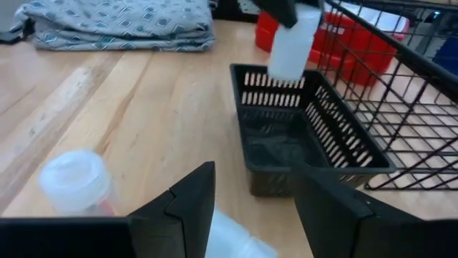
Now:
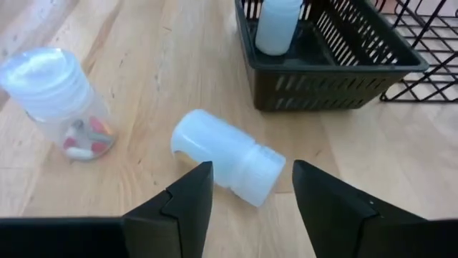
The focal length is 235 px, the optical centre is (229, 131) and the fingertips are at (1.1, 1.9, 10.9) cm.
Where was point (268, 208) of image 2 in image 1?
out of view
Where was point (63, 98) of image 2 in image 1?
[87, 196]
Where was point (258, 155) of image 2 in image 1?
[252, 250]
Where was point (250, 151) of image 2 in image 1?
[245, 246]
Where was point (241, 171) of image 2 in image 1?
out of view
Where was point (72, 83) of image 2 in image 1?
[96, 183]
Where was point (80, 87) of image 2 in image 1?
[102, 184]
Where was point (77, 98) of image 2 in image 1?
[99, 193]
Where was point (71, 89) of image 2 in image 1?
[95, 187]
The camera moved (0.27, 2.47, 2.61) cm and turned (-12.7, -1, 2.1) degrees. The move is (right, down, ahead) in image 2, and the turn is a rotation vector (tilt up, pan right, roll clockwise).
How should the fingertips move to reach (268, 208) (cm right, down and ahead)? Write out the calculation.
Match in image 1: out of view, so can't triangulate
Depth by eye ≈ 14.0 cm
Right of the camera = (x − centre x) × depth / focal length = (268 − 229) × 14.0 / 235 = 2.3 cm
Down from the camera = (y − centre y) × depth / focal length = (208 − 131) × 14.0 / 235 = 4.6 cm
From the fingertips = (right, down, depth) − fingertips = (2.3, 4.6, 14.0) − (1.1, 1.9, 10.9) = (1.2, 2.7, 3.1) cm
Between the fingers? no
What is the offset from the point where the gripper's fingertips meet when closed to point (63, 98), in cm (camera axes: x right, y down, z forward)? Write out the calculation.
Match in image 1: (87, 196)
Lens distortion: small
Without the rotation = (87, 196) rotated by (12.7, 1, -2.1) degrees = (99, 147)
Shift in y = 147 − 98 = 49 px
Pixels from centre = 147 − 131 = 16 px
Depth = (focal length × move down − pixels from centre × move ahead) / shift = (235 × 2.47 − 16 × 2.61) / 49 = (580.45 − 41.76) / 49 = 538.69 / 49 = 11.0 cm
Right of the camera = (x − centre x) × depth / focal length = (63 − 229) × 11.0 / 235 = -7.8 cm
Down from the camera = (y − centre y) × depth / focal length = (98 − 131) × 11.0 / 235 = -1.5 cm
From the fingertips = (right, down, depth) − fingertips = (-7.8, -1.5, 11.0) − (1.1, 1.9, 10.9) = (-8.9, -3.4, 0.1) cm
Between the fingers? no
